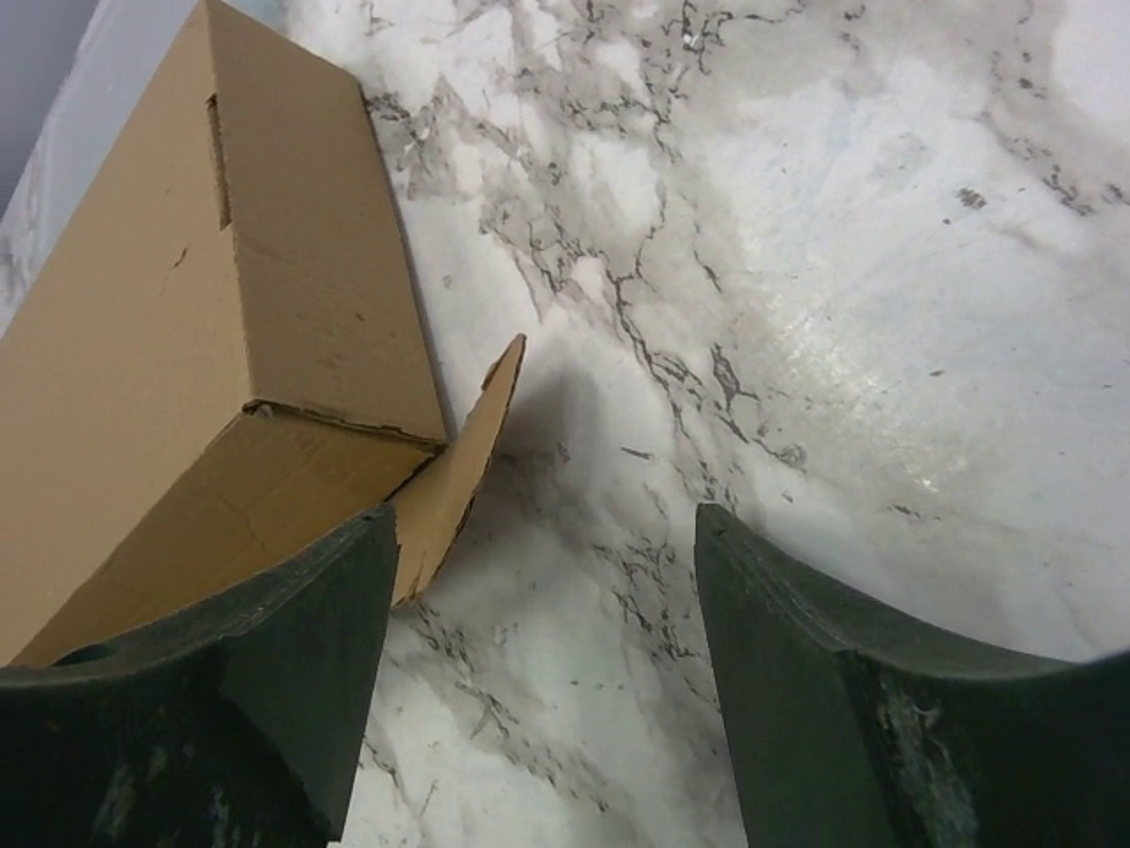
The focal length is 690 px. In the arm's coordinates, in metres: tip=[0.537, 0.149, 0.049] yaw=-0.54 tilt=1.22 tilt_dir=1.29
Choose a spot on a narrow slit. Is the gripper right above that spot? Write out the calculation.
Narrow slit: at (214, 113)
Spot straight below the gripper: (618, 532)
Gap right in the picture ≈ -0.103 m
Gap up in the picture ≈ 0.133 m
Picture right, in the arm's axes = (cos(yaw), sin(yaw)) = (cos(-0.54), sin(-0.54)) = (0.858, -0.514)
Picture up, in the arm's axes = (-sin(yaw), cos(yaw)) = (0.514, 0.858)
Move = gap right * picture right + gap up * picture up = -0.103 * (0.858, -0.514) + 0.133 * (0.514, 0.858) = (-0.020, 0.167) m
Goal = tip + move = (0.537, 0.149) + (-0.020, 0.167) = (0.517, 0.316) m
Length of the move = sqrt((-0.020)^2 + 0.167^2) = 0.168 m
Lined up (within 0.02 m)? 0.168 >= 0.02, so no
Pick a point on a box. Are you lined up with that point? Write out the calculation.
Box: at (218, 384)
Spot straight below the gripper: (618, 532)
Gap right in the picture ≈ -0.076 m
Gap up in the picture ≈ 0.037 m
Picture right, in the arm's axes = (cos(yaw), sin(yaw)) = (cos(-0.54), sin(-0.54)) = (0.858, -0.514)
Picture up, in the arm's axes = (-sin(yaw), cos(yaw)) = (0.514, 0.858)
Move = gap right * picture right + gap up * picture up = -0.076 * (0.858, -0.514) + 0.037 * (0.514, 0.858) = (-0.046, 0.071) m
Goal = tip + move = (0.537, 0.149) + (-0.046, 0.071) = (0.491, 0.220) m
Length of the move = sqrt((-0.046)^2 + 0.071^2) = 0.085 m
Lined up (within 0.02 m)? 0.085 >= 0.02, so no
